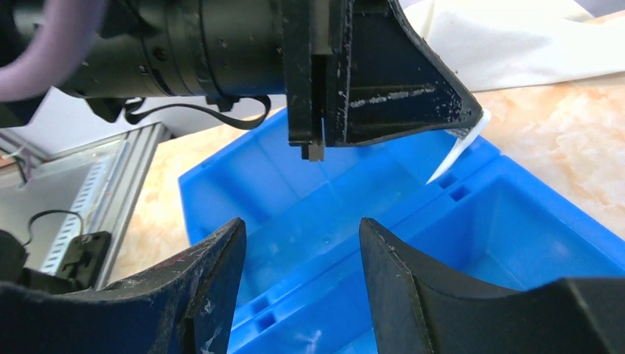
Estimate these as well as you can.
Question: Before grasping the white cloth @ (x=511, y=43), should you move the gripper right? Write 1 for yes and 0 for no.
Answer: 1

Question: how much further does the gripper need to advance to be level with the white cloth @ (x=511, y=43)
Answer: 8.5 in

